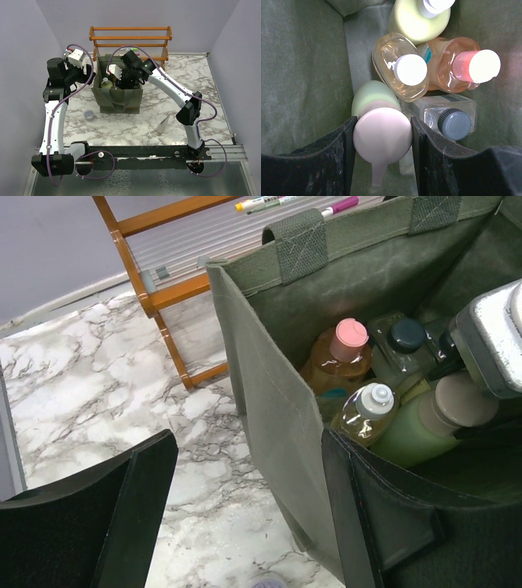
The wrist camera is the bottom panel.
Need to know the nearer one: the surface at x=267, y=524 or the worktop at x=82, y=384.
surface at x=267, y=524
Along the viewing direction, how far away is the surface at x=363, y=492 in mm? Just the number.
89
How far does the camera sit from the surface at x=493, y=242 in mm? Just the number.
265
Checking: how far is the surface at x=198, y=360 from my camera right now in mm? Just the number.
509
